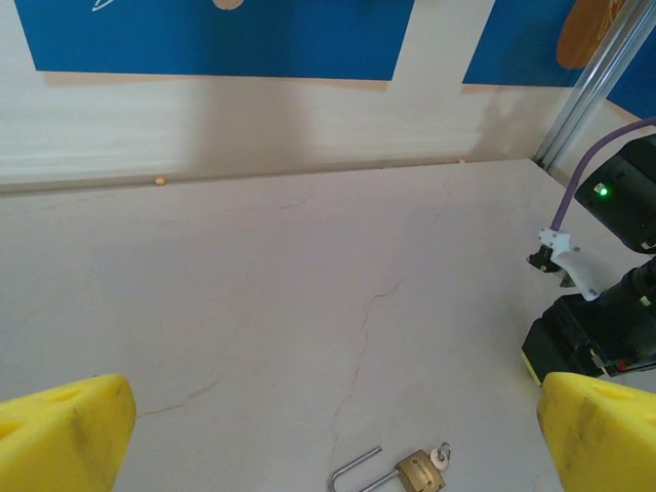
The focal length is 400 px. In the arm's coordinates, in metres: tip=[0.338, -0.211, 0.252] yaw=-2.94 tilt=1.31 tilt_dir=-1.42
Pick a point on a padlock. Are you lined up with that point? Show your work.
Padlock: pixel (417, 472)
Going straight down, the gripper lands: below the picture
Error right in the picture ~ 0.108 m
Error up in the picture ~ 0.069 m
Picture right, in the arm's axes = (cos(yaw), sin(yaw)) = (cos(-2.94), sin(-2.94)) = (-0.980, -0.200)
Picture up, in the arm's axes = (-sin(yaw), cos(yaw)) = (0.200, -0.980)
Move = error right * picture right + error up * picture up = 0.108 * (-0.980, -0.200) + 0.069 * (0.200, -0.980) = (-0.092, -0.089) m
Goal = tip + move = (0.338, -0.211) + (-0.092, -0.089) = (0.246, -0.300) m
Length of the move = sqrt((-0.092)**2 + (-0.089)**2) = 0.128 m
Lined up (within 0.02 m)? 0.128 >= 0.02, so no
